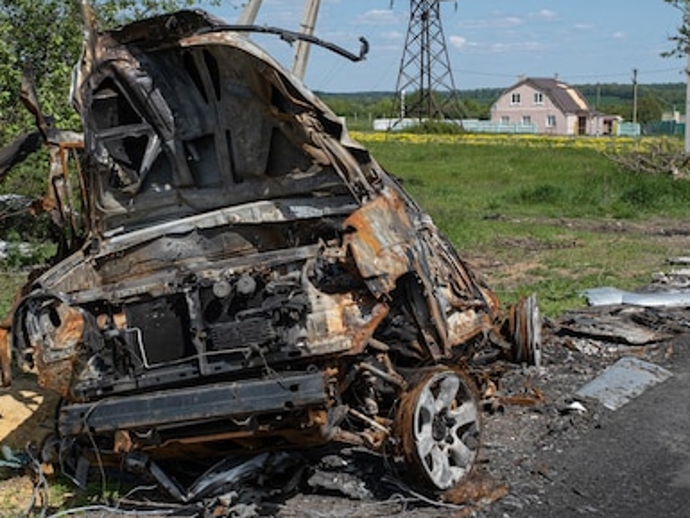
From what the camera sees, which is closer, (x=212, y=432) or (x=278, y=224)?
(x=212, y=432)

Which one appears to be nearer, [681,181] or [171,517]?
[171,517]

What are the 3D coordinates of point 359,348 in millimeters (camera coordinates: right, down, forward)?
(84, 521, 6200)

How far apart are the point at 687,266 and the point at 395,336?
10543mm

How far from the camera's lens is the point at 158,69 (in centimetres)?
724

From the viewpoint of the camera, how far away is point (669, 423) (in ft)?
26.8

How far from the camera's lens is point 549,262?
16.9 metres

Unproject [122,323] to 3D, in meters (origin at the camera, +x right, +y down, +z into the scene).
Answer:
(-1.40, 0.41, 6.73)

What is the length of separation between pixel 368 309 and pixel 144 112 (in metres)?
2.22

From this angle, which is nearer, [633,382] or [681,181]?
[633,382]

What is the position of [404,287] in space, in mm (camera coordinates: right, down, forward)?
(382, 185, 6874)

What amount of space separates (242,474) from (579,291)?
842 centimetres

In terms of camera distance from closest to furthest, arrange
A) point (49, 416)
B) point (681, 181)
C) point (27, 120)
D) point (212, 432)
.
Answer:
point (212, 432) → point (49, 416) → point (27, 120) → point (681, 181)

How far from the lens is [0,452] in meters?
8.29

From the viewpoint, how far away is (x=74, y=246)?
25.6 ft

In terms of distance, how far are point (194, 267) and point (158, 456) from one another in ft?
3.99

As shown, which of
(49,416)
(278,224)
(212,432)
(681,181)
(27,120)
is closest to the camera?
(212,432)

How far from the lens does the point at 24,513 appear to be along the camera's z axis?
6.90 metres

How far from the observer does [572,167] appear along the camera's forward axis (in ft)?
126

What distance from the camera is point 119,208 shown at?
7.63 metres

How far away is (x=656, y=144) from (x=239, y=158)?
25.5 metres

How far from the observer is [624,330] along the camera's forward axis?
1112 cm

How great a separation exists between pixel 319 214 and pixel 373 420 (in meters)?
1.54
